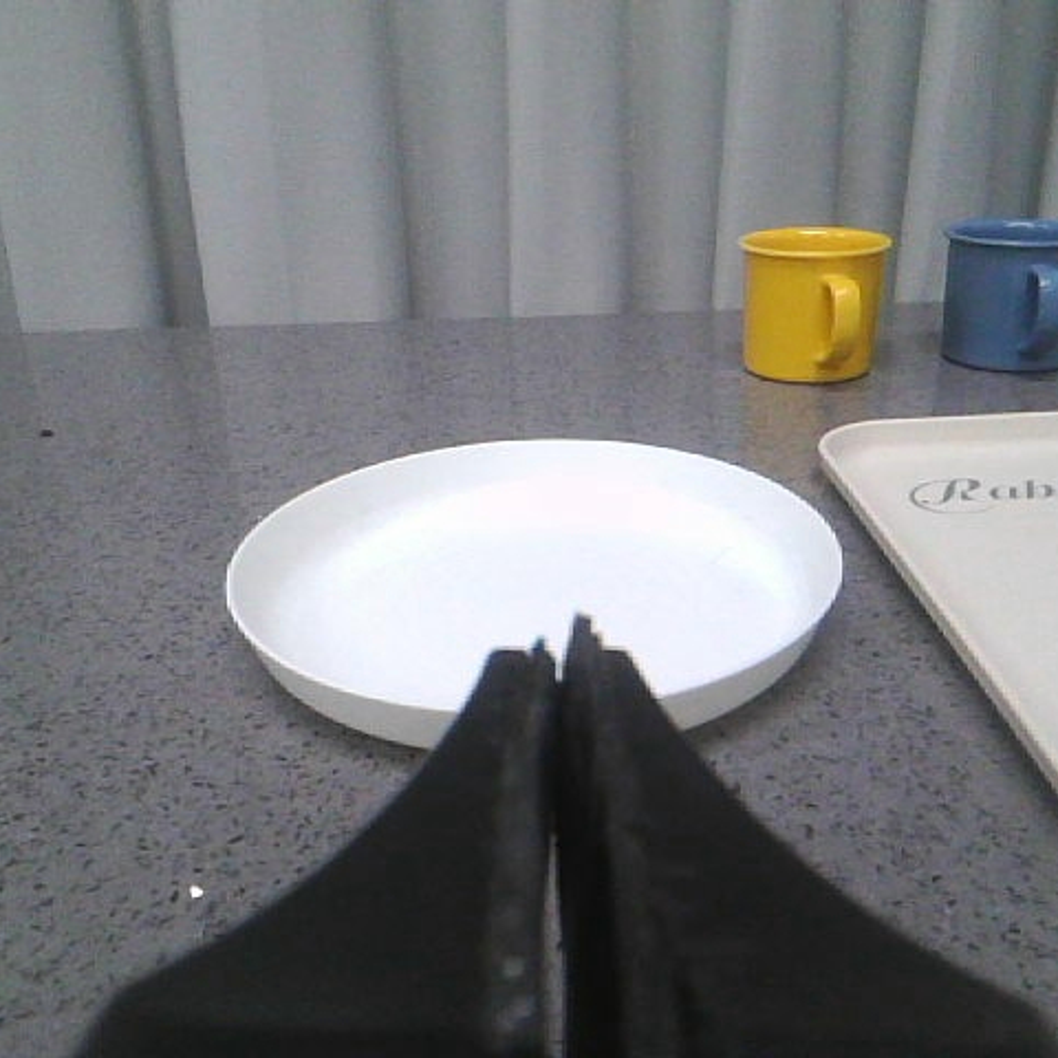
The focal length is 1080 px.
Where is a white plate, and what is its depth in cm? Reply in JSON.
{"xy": [519, 560], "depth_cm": 36.7}
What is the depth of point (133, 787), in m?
0.257
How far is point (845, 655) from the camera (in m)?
0.305
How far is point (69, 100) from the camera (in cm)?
63.6
